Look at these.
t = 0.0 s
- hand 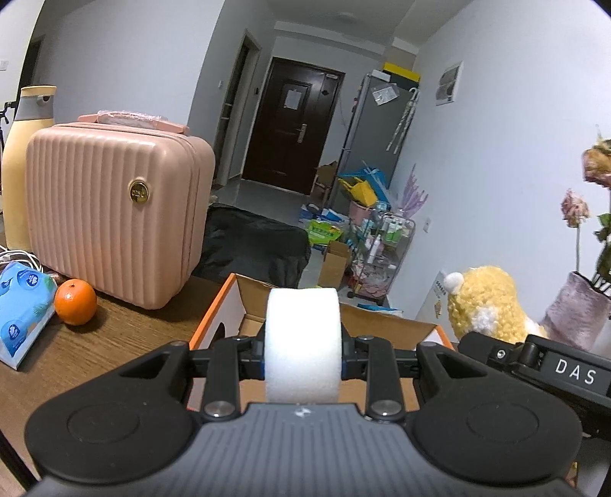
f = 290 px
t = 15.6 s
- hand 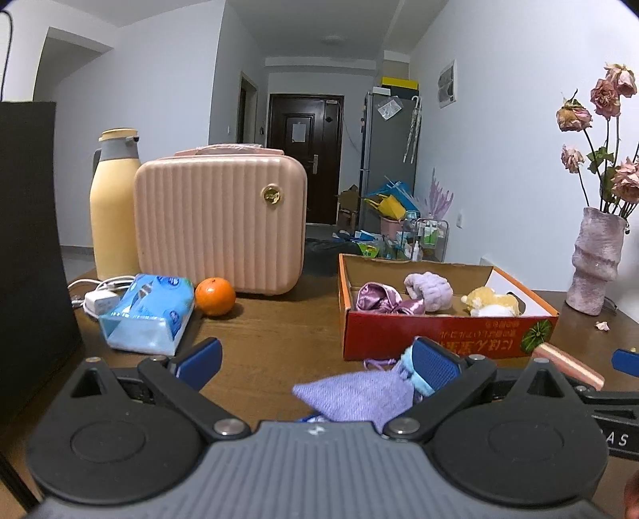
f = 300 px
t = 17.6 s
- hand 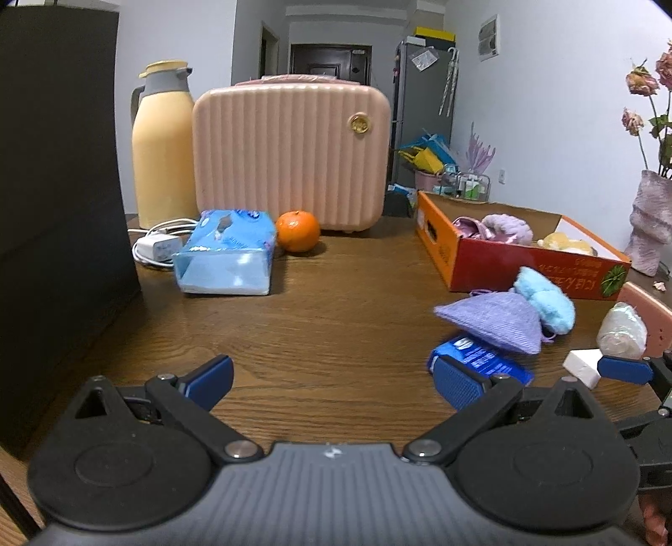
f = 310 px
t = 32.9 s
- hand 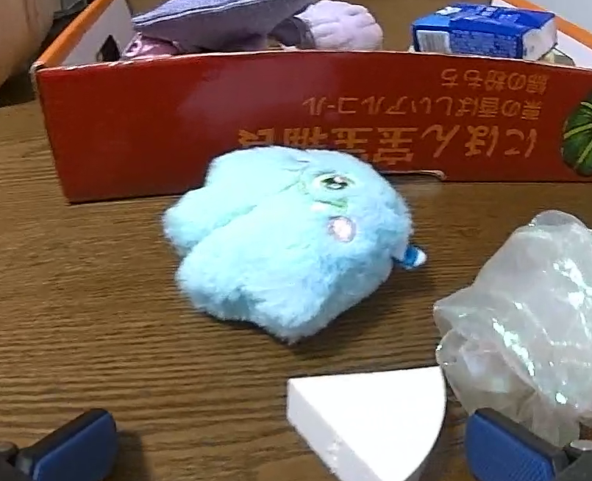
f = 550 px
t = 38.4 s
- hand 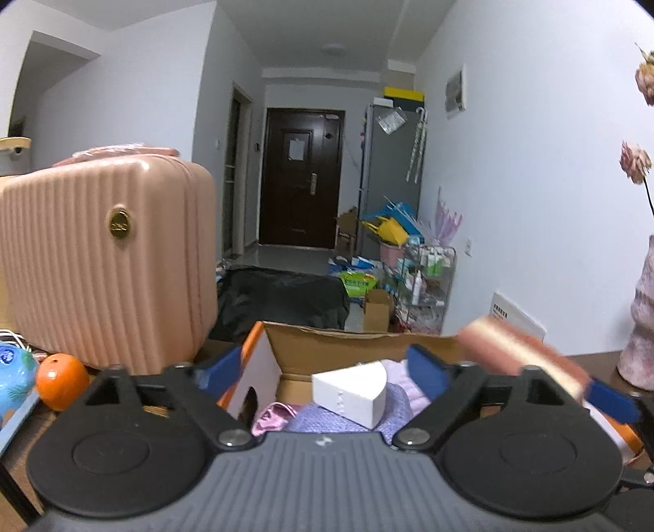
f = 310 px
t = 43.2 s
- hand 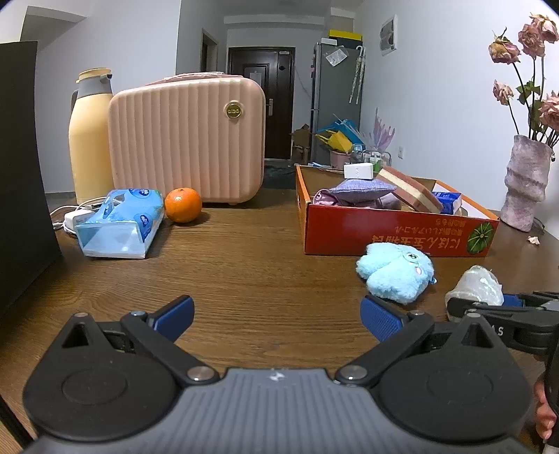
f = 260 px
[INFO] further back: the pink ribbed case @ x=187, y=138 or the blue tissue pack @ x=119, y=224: the pink ribbed case
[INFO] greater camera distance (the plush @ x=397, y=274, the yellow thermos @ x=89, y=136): the yellow thermos
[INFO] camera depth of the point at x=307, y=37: 3657 mm
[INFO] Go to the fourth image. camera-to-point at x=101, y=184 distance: 253 mm
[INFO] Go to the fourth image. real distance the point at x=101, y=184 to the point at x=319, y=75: 114 mm
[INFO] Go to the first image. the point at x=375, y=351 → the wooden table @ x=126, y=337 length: 344 mm
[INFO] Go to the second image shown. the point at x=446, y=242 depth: 2019 mm
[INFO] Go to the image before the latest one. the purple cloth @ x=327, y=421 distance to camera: 161 mm
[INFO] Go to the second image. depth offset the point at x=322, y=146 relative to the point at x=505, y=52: 3483 mm
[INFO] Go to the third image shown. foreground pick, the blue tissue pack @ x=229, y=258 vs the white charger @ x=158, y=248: the blue tissue pack
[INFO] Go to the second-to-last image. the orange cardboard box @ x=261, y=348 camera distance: 293 mm
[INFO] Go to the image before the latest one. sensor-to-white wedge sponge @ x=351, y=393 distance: 156 mm
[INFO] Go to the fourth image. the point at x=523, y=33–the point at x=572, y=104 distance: 47 mm
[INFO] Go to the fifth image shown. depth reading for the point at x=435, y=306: 1893 mm
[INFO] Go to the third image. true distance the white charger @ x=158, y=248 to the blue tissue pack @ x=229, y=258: 138 mm
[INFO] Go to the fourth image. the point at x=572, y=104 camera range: 257 mm
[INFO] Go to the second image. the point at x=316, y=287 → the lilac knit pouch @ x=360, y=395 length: 363 mm
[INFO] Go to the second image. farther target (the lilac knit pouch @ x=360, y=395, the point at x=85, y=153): the point at x=85, y=153
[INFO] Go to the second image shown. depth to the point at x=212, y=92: 2283 mm
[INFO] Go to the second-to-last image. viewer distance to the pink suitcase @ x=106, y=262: 229 mm
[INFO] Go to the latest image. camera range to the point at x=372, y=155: 1860 mm
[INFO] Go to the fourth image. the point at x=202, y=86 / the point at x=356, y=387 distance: 148 mm
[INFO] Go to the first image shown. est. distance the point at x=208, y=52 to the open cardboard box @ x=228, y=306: 2612 mm
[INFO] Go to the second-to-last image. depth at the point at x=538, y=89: 837 mm
